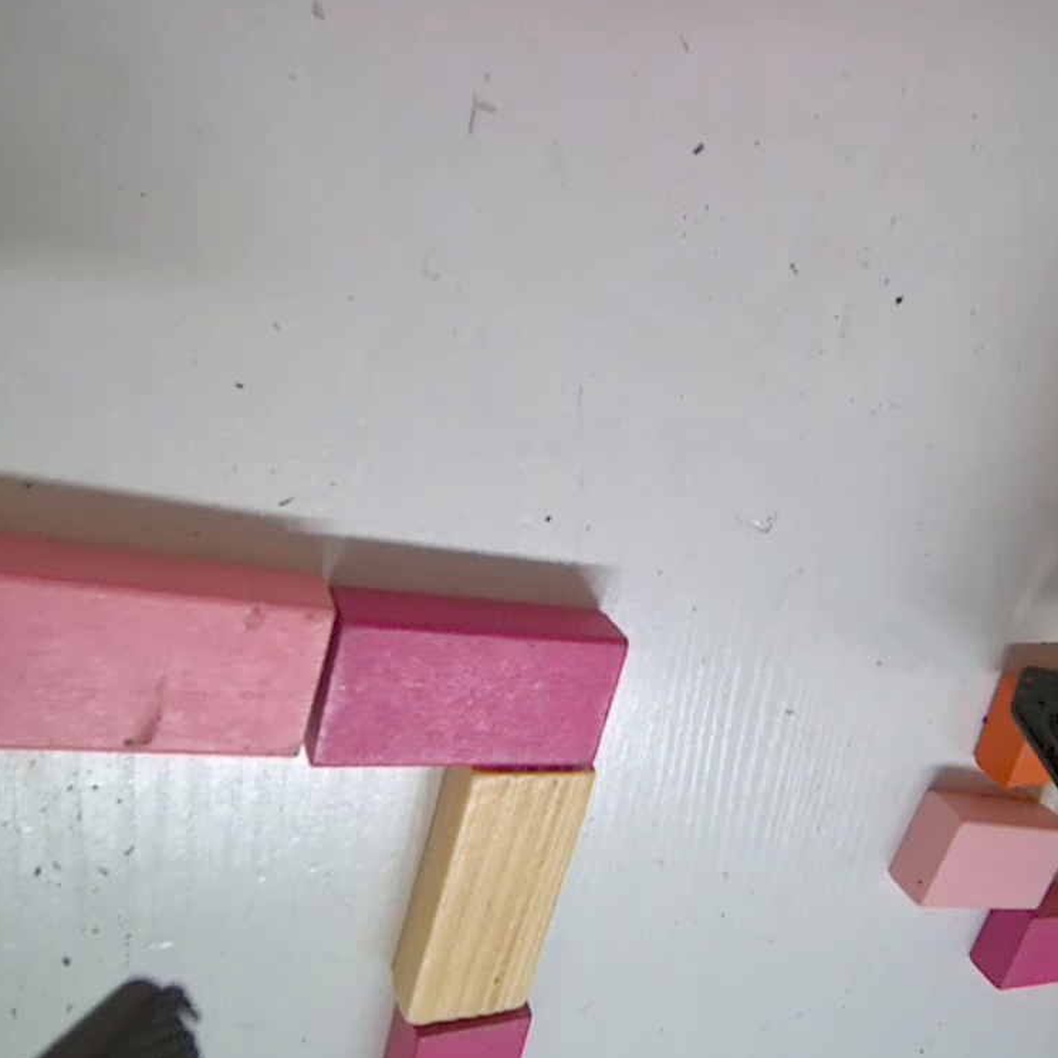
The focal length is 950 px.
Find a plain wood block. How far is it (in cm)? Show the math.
Pixel: (476, 908)
Endpoints: (417, 873), (552, 911)
Span in the image = sqrt((552 - 417)**2 + (911 - 873)**2) = 140 px
Real span ~ 3.2 cm
Depth = focal length * real span / span in the image = 950 * 3.2 / 140 = 21.7 cm
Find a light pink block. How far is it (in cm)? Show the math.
Pixel: (987, 842)
Endpoints: (974, 907), (987, 793)
Span in the image = sqrt((987 - 974)**2 + (907 - 793)**2) = 115 px
Real span ~ 3.4 cm
Depth = focal length * real span / span in the image = 950 * 3.4 / 115 = 28.1 cm
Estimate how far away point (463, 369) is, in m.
0.178
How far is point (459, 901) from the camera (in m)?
0.203
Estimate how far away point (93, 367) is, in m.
0.149
